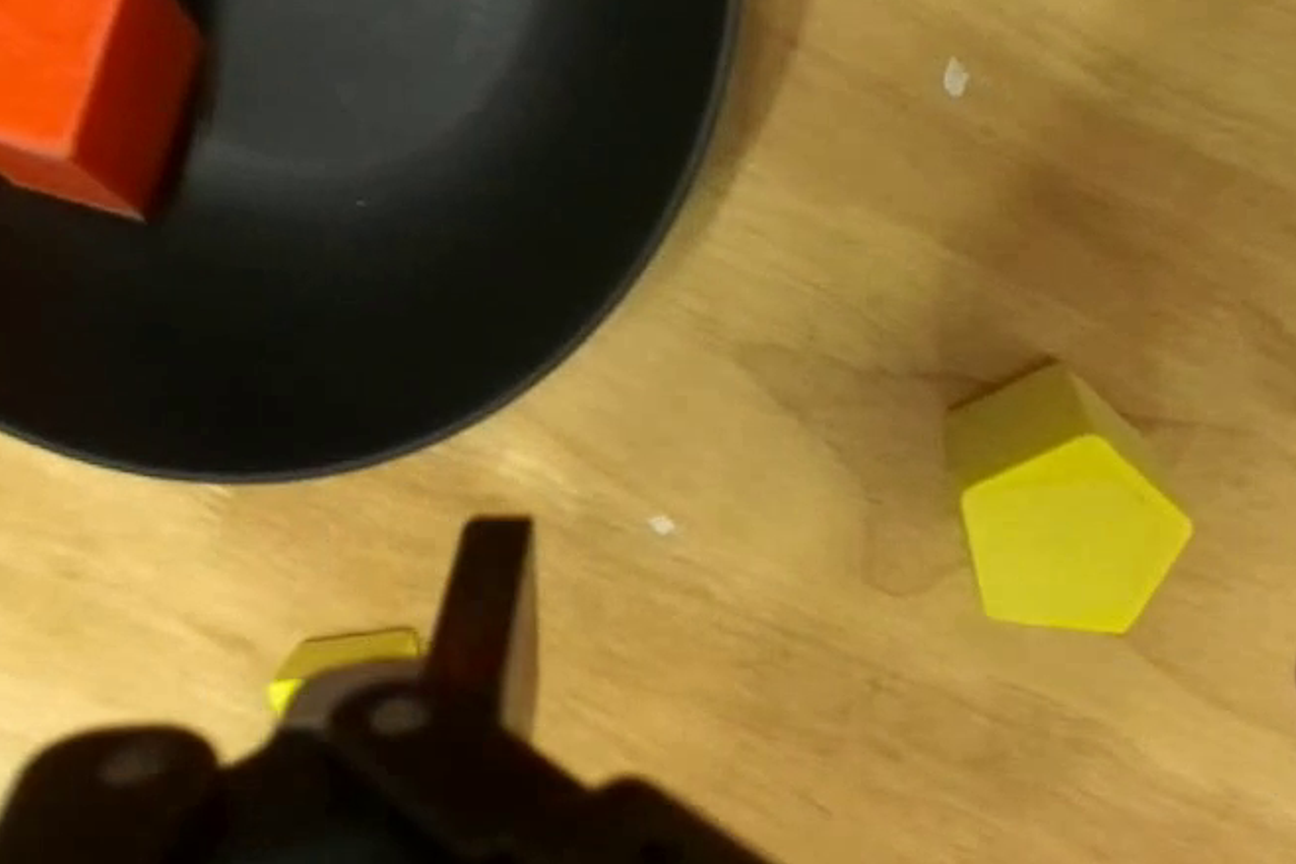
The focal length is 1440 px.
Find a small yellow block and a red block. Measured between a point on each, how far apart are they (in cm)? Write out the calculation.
Small yellow block: pixel (1078, 528), depth ≈ 24.9 cm
Red block: pixel (64, 65), depth ≈ 23.3 cm
Offset across the image ≈ 18.4 cm
Depth offset = 24.9 - 23.3 = 1.6 cm
Straight-line distance = sqrt(offset across the image^2 + depth offset^2) = sqrt(18.4^2 + 1.6^2) = 18.5 cm
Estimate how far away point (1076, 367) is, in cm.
28.2
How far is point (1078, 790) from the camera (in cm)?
31.7
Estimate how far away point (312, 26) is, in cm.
26.9
